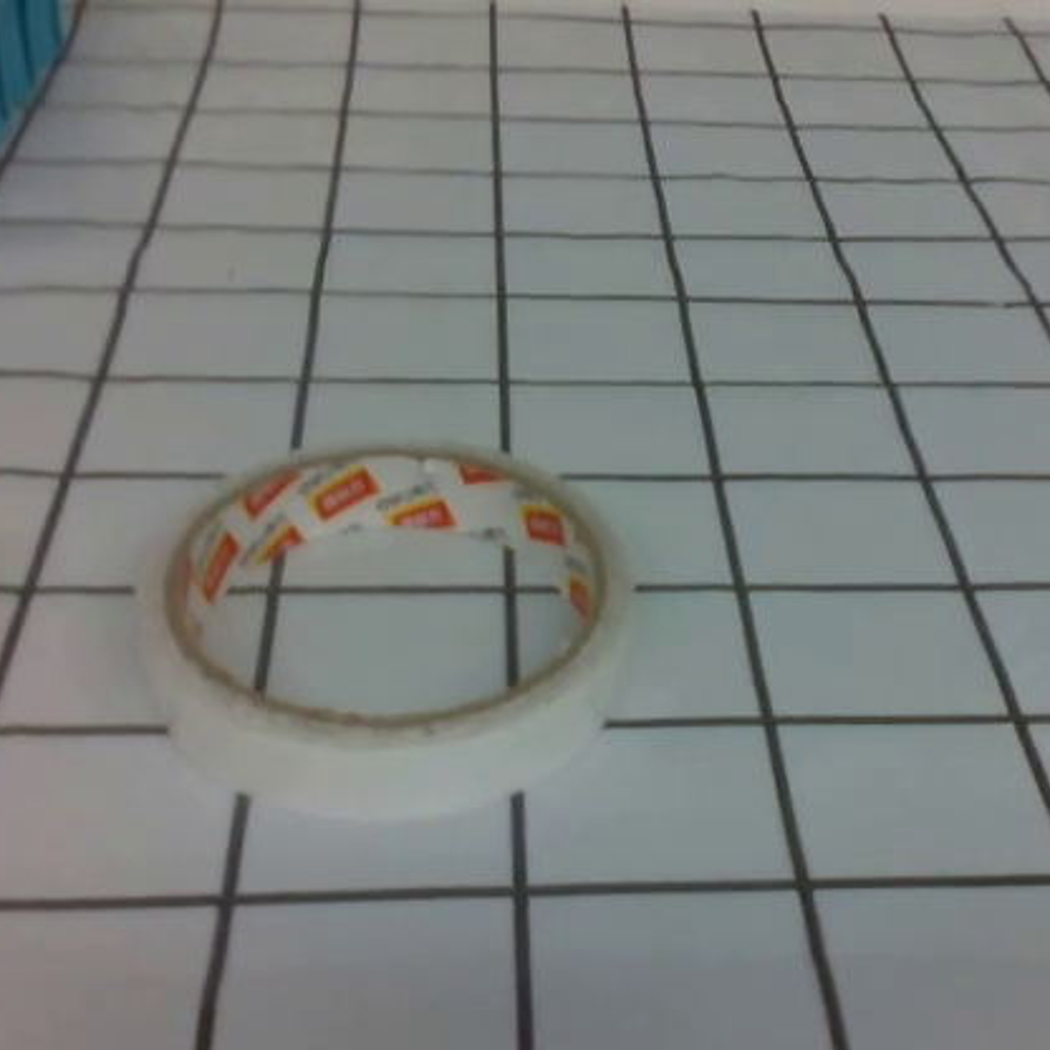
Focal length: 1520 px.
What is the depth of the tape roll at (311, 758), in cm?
28.3
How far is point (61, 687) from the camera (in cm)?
29.3
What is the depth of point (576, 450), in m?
0.36
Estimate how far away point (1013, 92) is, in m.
0.54
